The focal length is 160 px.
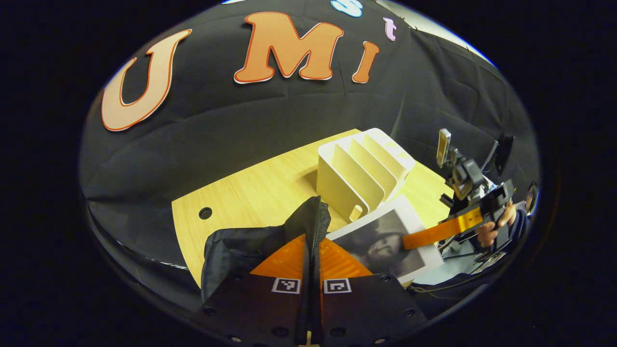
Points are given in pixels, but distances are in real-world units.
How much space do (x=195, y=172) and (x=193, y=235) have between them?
27.5cm

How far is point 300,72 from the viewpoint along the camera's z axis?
1.368 feet

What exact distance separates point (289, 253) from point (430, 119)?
4.292 feet

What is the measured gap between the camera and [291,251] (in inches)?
4.19

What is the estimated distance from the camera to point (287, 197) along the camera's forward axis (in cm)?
56.1

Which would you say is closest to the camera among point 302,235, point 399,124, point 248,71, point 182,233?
point 302,235

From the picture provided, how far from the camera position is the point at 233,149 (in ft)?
1.763

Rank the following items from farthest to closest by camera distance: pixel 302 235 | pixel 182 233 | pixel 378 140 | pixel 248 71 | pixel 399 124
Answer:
pixel 399 124, pixel 378 140, pixel 182 233, pixel 248 71, pixel 302 235

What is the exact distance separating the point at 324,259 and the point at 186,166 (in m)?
0.586

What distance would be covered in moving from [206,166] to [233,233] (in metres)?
0.323

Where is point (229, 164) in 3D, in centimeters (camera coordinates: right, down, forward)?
(-31.9, -6.2, 58.2)

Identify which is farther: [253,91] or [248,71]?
[253,91]

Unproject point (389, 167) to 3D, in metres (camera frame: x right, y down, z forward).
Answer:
(0.328, -0.044, 0.549)

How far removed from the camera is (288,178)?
634 millimetres

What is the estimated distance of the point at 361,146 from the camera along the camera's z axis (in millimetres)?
508

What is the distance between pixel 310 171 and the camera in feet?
2.199

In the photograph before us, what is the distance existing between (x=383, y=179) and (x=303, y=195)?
301 mm

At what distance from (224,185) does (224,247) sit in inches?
13.27

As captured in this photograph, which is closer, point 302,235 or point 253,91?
point 302,235

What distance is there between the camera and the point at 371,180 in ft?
1.437

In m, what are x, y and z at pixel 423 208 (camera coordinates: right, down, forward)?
(0.518, 0.160, 0.526)

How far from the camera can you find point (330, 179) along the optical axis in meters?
0.476

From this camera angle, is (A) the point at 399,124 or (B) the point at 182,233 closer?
(B) the point at 182,233
